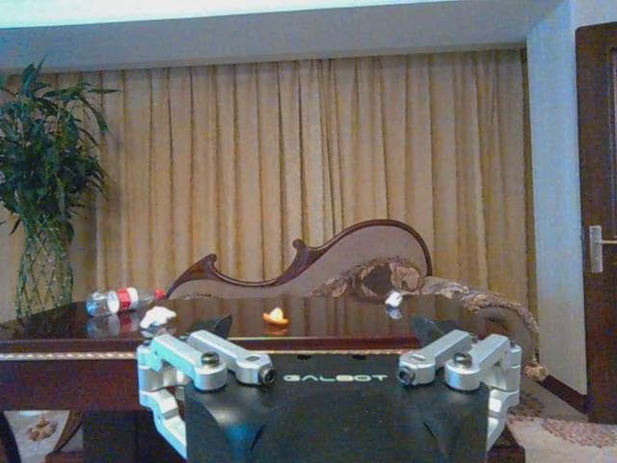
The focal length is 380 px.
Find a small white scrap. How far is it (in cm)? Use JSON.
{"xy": [159, 313], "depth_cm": 87.5}
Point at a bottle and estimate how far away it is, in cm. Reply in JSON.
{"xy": [125, 299], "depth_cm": 103.2}
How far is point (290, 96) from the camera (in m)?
2.905
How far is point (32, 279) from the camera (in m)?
2.282
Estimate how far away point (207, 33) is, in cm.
235.8
